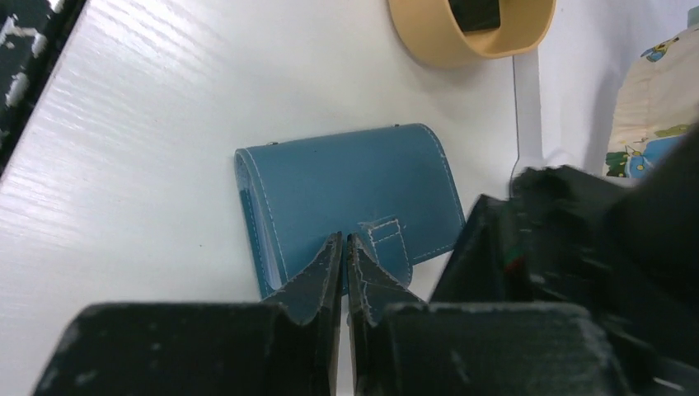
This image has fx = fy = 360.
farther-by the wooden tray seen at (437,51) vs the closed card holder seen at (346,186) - 2.8 cm
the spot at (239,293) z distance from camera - 17.0 cm
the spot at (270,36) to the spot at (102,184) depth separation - 2.8 cm
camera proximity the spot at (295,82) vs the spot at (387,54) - the spot at (295,82)
